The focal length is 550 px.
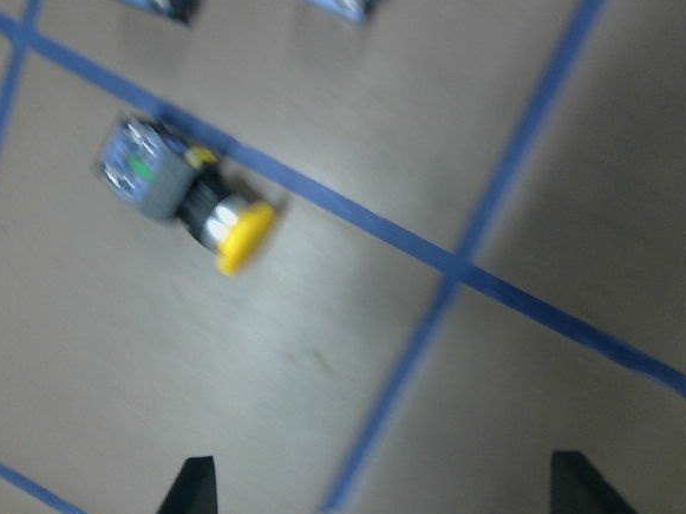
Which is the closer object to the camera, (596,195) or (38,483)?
(596,195)

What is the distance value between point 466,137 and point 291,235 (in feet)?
0.32

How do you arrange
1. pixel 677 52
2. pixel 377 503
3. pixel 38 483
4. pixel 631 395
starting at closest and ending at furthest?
pixel 677 52 < pixel 631 395 < pixel 377 503 < pixel 38 483

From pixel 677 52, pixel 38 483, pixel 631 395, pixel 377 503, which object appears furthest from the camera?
pixel 38 483

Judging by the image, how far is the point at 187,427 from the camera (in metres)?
0.31

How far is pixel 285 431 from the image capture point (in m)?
0.30

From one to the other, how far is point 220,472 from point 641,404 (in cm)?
22.4

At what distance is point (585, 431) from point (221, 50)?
0.26 metres

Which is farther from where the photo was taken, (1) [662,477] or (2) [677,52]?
(1) [662,477]

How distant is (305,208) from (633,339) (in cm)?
16.9

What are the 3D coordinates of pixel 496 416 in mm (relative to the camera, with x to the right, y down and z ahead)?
(78, 81, 276)

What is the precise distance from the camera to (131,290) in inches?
11.68

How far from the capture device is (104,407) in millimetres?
312

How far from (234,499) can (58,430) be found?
0.369ft

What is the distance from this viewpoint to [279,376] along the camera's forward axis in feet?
0.96

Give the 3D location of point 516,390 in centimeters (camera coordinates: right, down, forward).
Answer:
(8.6, 6.7, 27.3)

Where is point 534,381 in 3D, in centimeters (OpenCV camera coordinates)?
(9.4, 6.1, 27.0)

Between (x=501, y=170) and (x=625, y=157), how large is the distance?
5.4 centimetres

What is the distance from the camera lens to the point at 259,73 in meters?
0.27

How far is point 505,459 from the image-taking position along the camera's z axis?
11.00 inches

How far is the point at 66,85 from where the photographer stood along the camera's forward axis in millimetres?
283

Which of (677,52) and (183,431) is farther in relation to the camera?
(183,431)

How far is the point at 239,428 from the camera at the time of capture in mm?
301
